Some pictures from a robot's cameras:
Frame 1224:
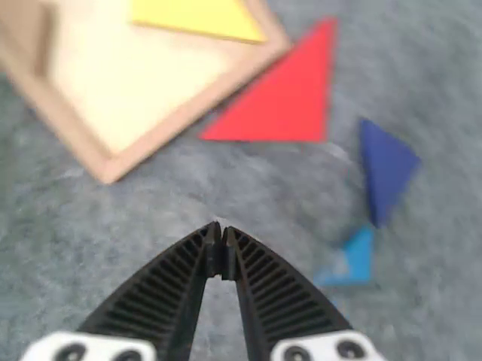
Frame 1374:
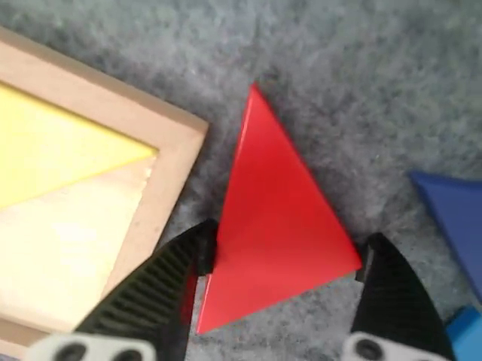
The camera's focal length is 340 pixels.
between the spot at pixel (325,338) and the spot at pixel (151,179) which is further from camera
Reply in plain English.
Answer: The spot at pixel (325,338) is farther.
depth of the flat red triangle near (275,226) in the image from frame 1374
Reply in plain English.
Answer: Roughly 106 mm.
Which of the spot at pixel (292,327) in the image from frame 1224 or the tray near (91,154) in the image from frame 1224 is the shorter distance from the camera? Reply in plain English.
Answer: The spot at pixel (292,327) in the image from frame 1224 sits closer.
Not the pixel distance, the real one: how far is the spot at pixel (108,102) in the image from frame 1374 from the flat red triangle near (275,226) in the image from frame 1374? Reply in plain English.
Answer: roughly 59 mm
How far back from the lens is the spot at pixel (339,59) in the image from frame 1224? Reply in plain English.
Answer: 193 mm, roughly.
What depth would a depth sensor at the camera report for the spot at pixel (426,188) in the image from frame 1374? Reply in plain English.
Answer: 98 mm, roughly.
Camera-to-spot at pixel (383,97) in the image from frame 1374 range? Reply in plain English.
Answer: It's 92 mm away.
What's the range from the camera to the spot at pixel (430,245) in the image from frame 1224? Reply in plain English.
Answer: Looks like 218 mm.
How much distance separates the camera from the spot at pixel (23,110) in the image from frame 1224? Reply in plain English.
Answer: The camera is 178 mm from the spot at pixel (23,110) in the image from frame 1224.
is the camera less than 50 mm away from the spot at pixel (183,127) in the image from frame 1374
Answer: No
